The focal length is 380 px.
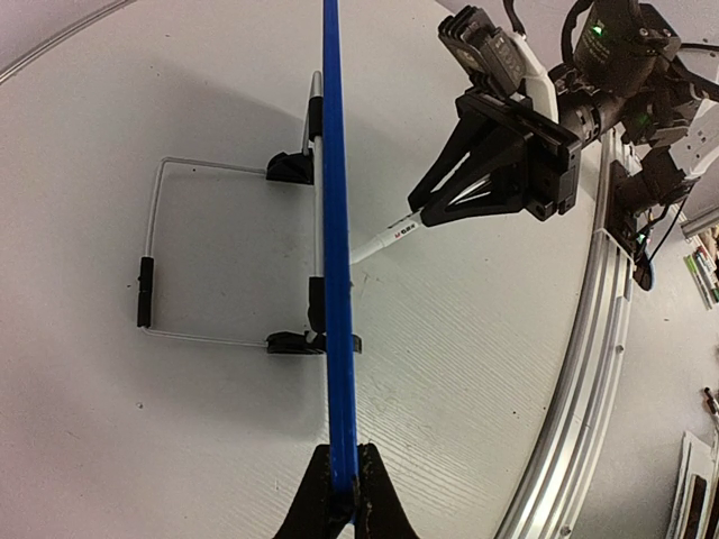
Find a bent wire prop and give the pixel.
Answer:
[144,290]

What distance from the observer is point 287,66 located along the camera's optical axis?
1.335ft

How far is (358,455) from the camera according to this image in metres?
0.083

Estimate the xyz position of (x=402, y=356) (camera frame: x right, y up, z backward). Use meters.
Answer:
(0.046, -0.082, -0.325)

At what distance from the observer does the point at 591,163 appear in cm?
57.6

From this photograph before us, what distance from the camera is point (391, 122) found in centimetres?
42.6

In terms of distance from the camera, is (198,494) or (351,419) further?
(198,494)

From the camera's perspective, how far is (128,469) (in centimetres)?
21.8

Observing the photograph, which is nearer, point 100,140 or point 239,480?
point 239,480

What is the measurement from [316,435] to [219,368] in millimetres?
90

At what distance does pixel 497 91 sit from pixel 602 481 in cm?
45.1

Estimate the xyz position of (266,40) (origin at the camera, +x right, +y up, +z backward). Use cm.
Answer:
(-10.4, 27.6, -41.5)

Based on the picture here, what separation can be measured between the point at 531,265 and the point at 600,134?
0.208 metres

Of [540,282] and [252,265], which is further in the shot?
[540,282]

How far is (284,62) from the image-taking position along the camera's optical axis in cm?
40.9

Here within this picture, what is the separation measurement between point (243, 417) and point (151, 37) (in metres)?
0.429

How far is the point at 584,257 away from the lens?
469mm

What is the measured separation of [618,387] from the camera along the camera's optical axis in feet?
1.310
